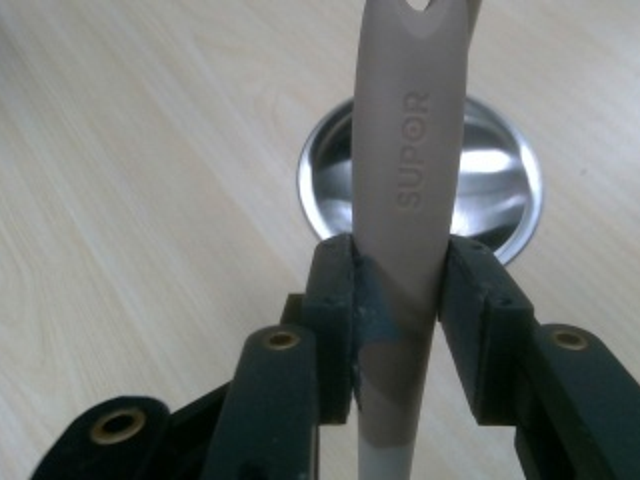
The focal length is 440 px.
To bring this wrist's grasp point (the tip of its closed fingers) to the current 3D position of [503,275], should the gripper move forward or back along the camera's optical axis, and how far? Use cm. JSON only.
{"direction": "back", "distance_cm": 3.1}

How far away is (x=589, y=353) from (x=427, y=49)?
0.189 ft

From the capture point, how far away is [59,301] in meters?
0.242

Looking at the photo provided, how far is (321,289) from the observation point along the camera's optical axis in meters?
0.079

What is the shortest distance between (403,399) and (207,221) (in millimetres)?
185

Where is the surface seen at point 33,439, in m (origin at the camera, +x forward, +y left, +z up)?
(0.213, 0.133, -0.093)

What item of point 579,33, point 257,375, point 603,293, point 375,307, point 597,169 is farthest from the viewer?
point 579,33

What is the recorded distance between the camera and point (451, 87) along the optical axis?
0.078 metres

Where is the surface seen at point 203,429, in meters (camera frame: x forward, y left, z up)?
(0.066, 0.017, -0.028)

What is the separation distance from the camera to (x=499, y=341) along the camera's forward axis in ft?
0.233

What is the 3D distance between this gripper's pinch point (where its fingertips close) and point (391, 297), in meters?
0.021

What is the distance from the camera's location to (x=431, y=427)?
201 mm

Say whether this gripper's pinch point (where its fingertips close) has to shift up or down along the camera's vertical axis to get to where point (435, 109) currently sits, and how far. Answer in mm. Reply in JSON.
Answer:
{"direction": "up", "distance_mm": 31}

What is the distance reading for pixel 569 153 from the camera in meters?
0.261

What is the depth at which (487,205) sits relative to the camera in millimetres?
242

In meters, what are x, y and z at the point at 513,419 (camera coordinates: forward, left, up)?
(0.075, -0.035, -0.032)

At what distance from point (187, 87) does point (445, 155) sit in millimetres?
264

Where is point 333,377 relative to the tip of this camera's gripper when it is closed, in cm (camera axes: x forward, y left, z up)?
(-3.4, 1.6, -1.8)

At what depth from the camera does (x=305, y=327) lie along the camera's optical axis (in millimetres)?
75

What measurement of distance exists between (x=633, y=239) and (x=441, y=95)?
22.3 cm

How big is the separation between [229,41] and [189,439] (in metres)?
0.312

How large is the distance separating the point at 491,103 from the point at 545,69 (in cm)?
5.3

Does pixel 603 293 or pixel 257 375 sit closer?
pixel 257 375

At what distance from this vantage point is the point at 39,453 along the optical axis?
0.211 meters

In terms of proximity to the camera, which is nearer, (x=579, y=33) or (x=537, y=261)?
(x=537, y=261)

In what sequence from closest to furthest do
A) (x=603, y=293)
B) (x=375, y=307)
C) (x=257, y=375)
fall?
(x=257, y=375)
(x=375, y=307)
(x=603, y=293)

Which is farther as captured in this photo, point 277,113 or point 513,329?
point 277,113
